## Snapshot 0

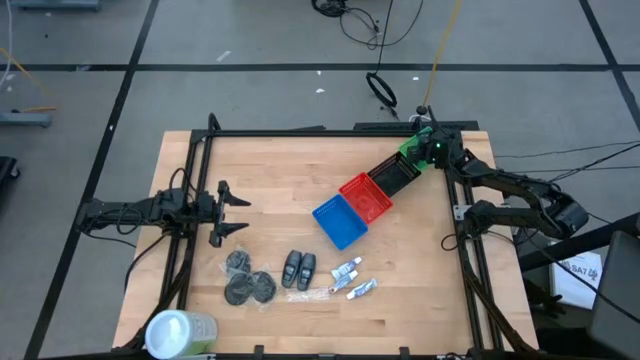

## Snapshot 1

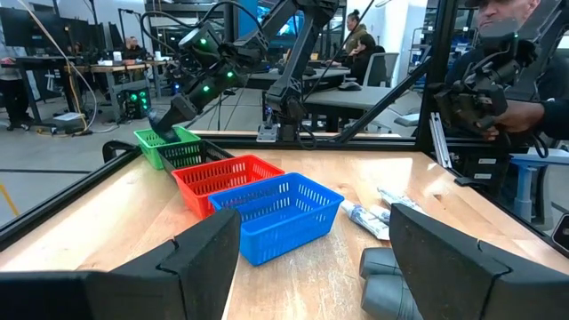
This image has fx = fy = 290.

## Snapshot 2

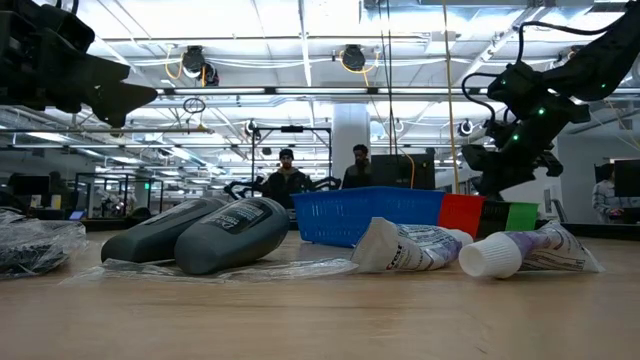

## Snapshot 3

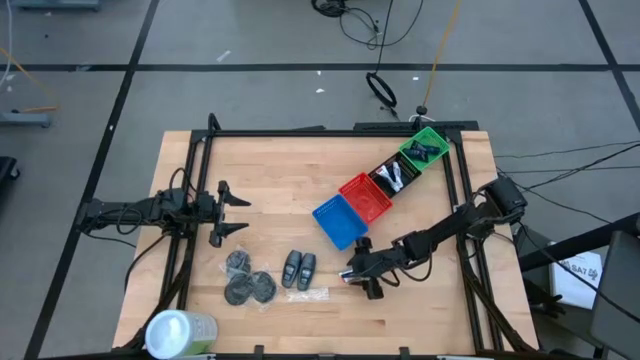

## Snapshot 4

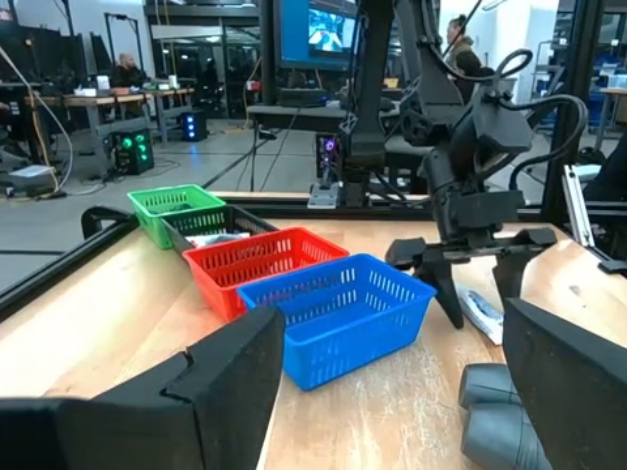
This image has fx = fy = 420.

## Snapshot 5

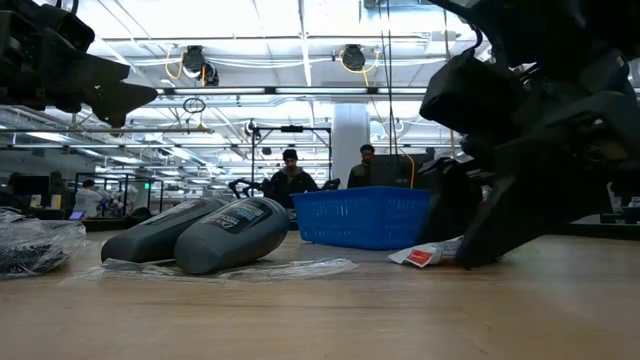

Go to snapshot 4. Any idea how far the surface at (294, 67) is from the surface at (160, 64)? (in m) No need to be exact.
3.6

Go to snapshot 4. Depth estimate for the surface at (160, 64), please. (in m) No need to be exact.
4.3

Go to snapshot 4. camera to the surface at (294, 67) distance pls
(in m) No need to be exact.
1.2

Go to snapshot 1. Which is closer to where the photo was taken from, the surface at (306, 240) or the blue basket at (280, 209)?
surface at (306, 240)

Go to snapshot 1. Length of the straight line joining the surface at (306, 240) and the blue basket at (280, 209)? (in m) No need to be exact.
0.1

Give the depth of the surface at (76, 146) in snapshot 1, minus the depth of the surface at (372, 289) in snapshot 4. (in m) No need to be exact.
2.7

